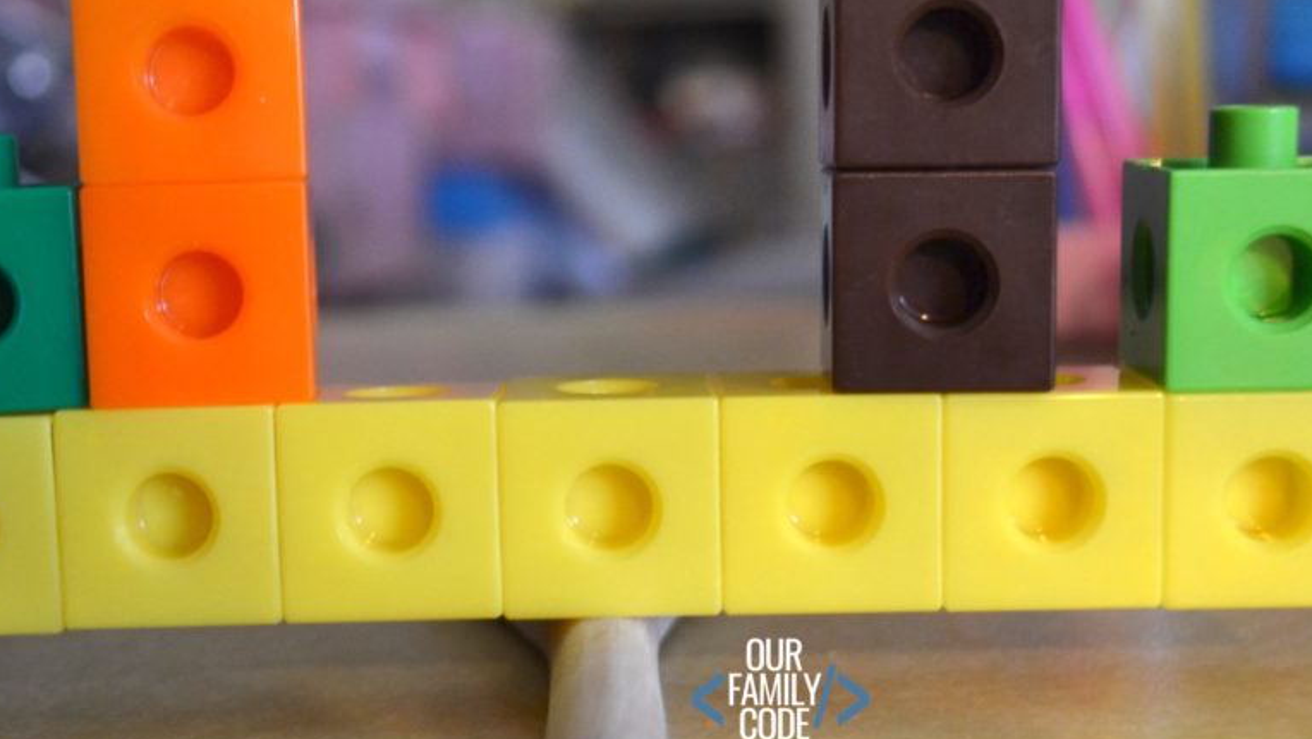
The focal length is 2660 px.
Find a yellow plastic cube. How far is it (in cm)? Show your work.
Position in the image: (608, 497)
Endpoints: (598, 380), (620, 616)
Span in the image = √((620 − 598)² + (616 − 380)²) = 237 px
True span ≈ 2.0 cm
Distance = focal length × true span ÷ span in the image = 2660 × 2.0 ÷ 237 = 22.4 cm
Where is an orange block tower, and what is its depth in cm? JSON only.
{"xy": [194, 169], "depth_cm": 22.4}
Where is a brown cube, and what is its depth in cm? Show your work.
Position in the image: (941, 280)
Endpoints: (826, 303), (1056, 256)
Span in the image = √((1056 − 826)² + (303 − 256)²) = 235 px
True span ≈ 2.0 cm
Distance = focal length × true span ÷ span in the image = 2660 × 2.0 ÷ 235 = 22.6 cm
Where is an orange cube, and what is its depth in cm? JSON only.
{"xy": [188, 57], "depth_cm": 22.7}
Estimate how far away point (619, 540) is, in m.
0.23
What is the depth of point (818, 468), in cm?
23.0
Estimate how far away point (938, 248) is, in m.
0.23
